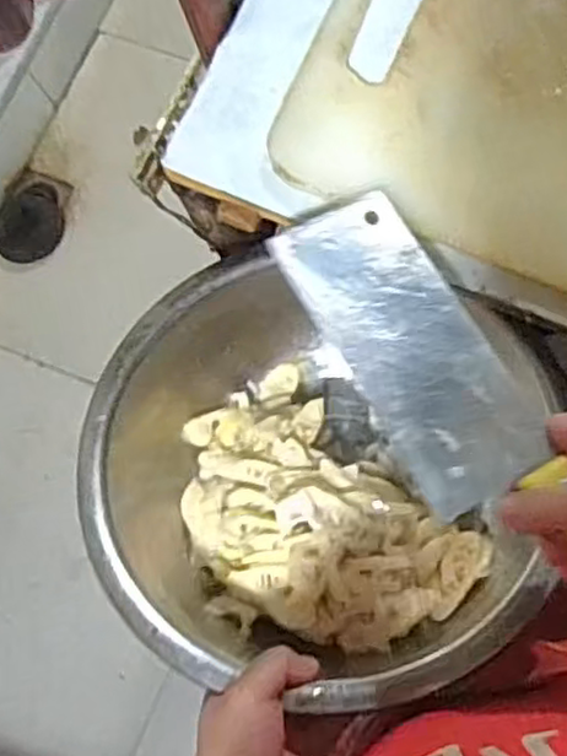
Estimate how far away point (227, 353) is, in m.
0.466
